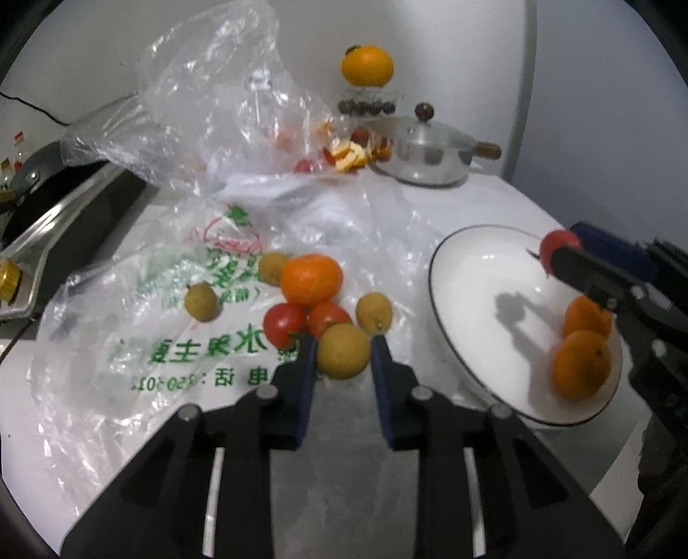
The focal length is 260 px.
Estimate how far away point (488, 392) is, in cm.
10.0
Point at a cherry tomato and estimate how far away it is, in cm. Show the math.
Position in the image: (285, 321)
Endpoints: (271, 342), (297, 305)
Size in pixels = √((297 − 271)² + (342 − 305)²) = 45 px
Physical size ≈ 2.7 cm
Depth = focal length × physical size / size in pixels = 260 × 2.7 / 45 = 15.6 cm
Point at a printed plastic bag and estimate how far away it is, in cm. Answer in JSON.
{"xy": [149, 354], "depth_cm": 14.3}
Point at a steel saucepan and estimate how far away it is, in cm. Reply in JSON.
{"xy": [428, 154], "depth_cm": 28.4}
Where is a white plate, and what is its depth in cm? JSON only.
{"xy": [498, 307], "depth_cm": 16.9}
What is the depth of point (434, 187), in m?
0.327
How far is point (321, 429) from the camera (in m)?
0.120
